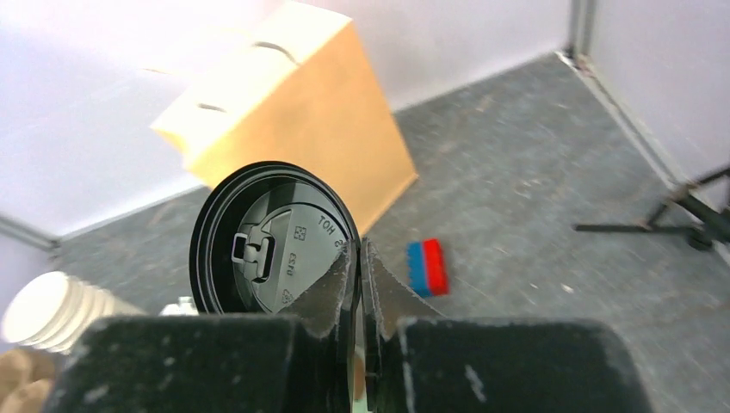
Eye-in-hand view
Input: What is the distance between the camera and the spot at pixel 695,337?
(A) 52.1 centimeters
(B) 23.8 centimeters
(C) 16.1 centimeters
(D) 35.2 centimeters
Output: D
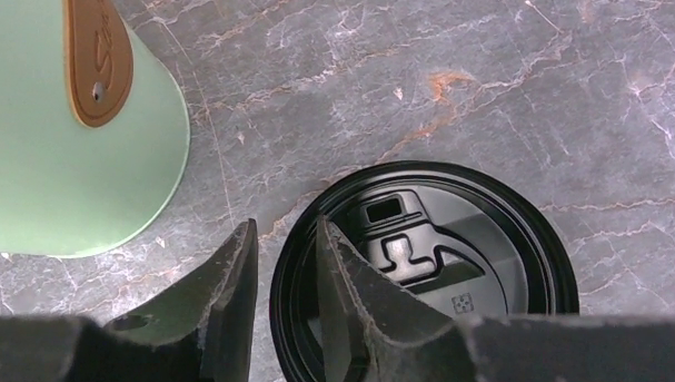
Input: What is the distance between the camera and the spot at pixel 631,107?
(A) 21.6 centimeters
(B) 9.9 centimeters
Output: A
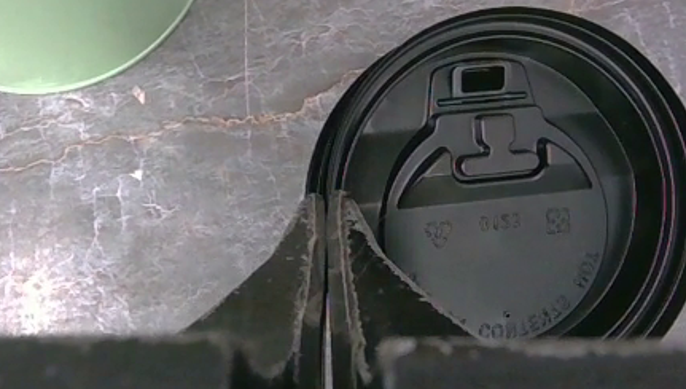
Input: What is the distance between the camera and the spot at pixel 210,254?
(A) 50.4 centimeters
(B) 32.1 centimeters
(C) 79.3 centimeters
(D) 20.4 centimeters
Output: D
